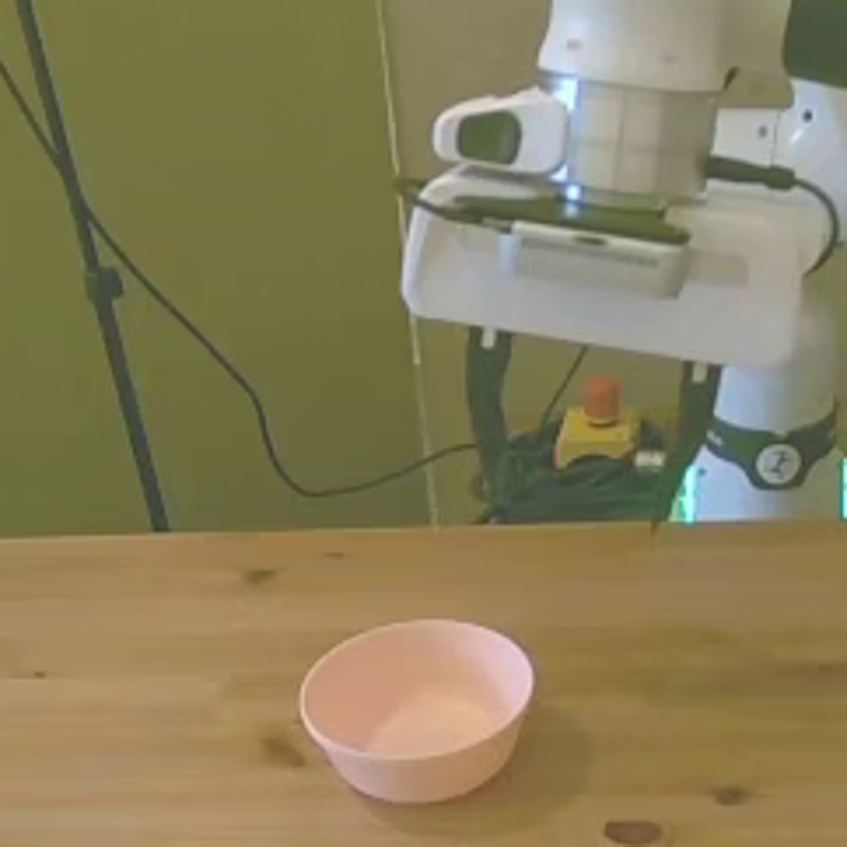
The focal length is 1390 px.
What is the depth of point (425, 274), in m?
0.69
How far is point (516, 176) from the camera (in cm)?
65.6
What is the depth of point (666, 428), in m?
0.71
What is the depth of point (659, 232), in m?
0.66
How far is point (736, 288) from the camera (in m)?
0.67
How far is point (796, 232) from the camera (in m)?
0.66
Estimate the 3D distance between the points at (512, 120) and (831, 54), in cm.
16.4
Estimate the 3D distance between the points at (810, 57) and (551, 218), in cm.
15.2
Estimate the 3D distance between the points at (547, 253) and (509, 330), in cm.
4.6
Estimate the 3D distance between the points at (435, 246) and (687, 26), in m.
0.16
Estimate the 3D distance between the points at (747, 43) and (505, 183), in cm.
14.4
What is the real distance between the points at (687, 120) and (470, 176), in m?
0.11
